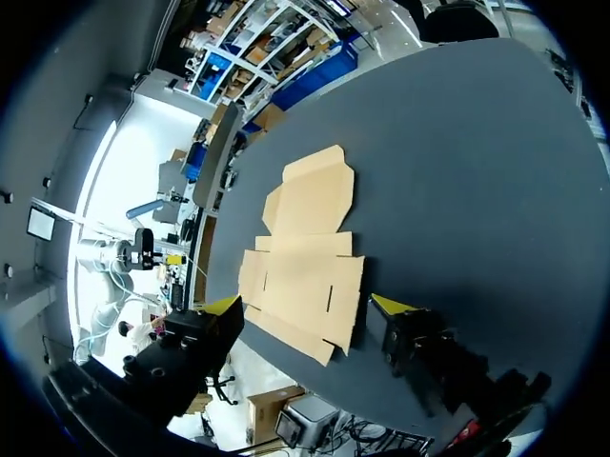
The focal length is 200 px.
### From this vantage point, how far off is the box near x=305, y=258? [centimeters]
36.9 cm

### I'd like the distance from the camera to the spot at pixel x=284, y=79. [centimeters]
208.2 cm

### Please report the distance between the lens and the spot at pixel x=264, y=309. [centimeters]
42.2 cm

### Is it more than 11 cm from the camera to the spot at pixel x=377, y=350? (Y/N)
Y

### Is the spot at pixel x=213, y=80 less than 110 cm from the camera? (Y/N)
N

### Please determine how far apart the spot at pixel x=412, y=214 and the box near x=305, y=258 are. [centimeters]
20.5 cm

